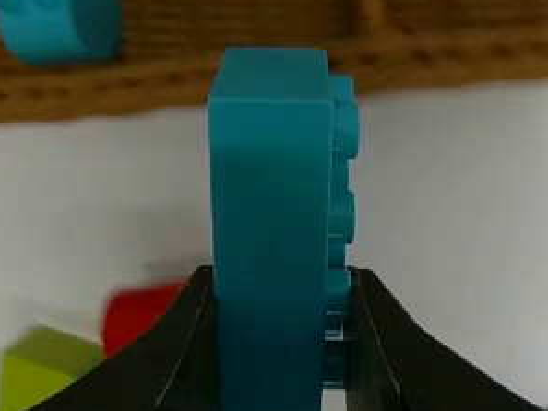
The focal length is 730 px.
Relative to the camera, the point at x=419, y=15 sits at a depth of 10.3 in.
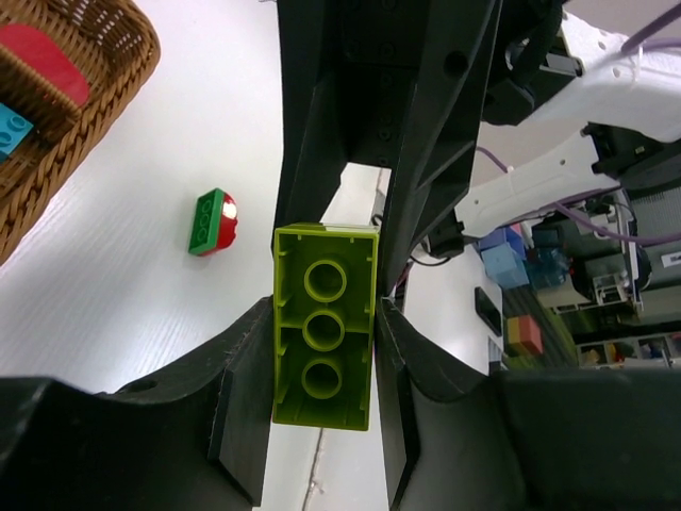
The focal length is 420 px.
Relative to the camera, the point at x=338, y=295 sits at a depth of 5.0 in.
